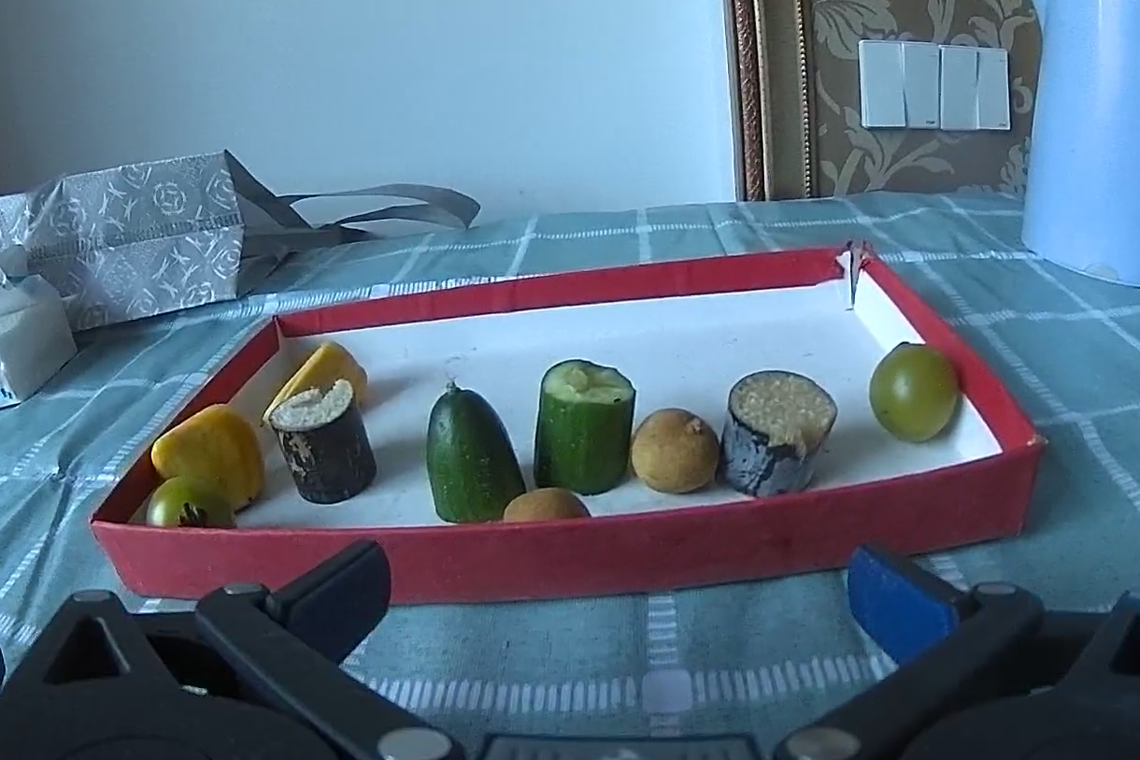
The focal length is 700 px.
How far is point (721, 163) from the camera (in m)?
0.701
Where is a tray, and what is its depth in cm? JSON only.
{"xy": [692, 324], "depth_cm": 34.7}
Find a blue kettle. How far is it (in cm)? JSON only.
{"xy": [1129, 185], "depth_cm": 35.9}
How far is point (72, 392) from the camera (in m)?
0.373
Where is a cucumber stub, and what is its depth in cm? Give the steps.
Position in the image: (584, 425)
Endpoints: (536, 422), (632, 432)
Size in the image = sqrt((632 - 536)^2 + (432 - 422)^2) = 97 px
Real size: about 3.3 cm
Depth = focal length * real size / size in the image = 700 * 3.3 / 97 = 23.8 cm
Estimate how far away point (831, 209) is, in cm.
56.3
